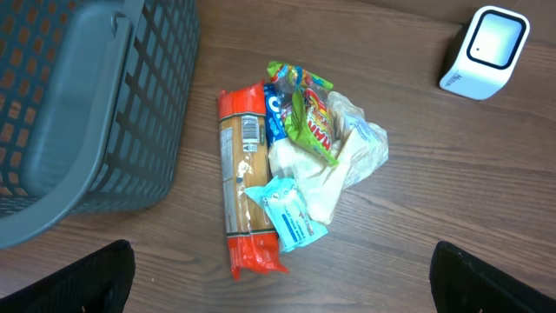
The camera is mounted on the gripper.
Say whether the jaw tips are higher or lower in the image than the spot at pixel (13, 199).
Lower.
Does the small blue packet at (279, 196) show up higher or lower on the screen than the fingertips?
Higher.
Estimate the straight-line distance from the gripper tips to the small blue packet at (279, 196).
Approximately 11.7 in.
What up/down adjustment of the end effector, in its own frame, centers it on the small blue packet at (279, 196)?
5.9 in down.
